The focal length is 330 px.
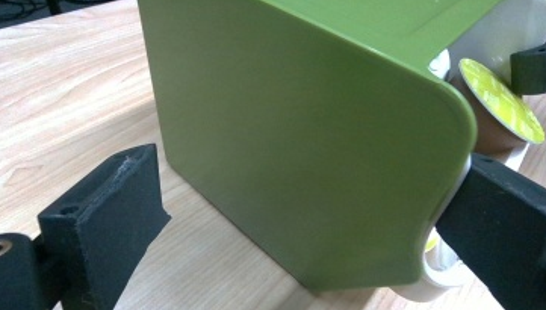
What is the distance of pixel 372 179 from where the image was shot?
0.321 ft

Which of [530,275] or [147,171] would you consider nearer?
[530,275]

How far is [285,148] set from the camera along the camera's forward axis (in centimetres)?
11.9

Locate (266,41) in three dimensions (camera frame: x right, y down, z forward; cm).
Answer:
(-0.2, -3.5, 10.0)

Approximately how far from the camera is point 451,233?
8.4 cm

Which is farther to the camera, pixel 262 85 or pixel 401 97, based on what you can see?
pixel 262 85

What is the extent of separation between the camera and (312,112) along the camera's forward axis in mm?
102

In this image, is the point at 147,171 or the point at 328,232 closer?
the point at 147,171

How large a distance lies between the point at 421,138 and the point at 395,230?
0.04m

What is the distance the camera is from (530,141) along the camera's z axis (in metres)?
0.14

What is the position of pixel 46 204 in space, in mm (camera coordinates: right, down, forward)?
(-129, 28, 183)

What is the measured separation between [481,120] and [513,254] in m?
0.09

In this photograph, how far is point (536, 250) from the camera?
6.4cm

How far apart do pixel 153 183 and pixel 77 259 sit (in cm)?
3.1

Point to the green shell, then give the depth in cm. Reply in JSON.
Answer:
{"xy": [309, 136], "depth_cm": 10.8}

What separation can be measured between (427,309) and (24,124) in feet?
0.90

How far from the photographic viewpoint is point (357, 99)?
0.287ft

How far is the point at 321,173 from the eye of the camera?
11.3 cm
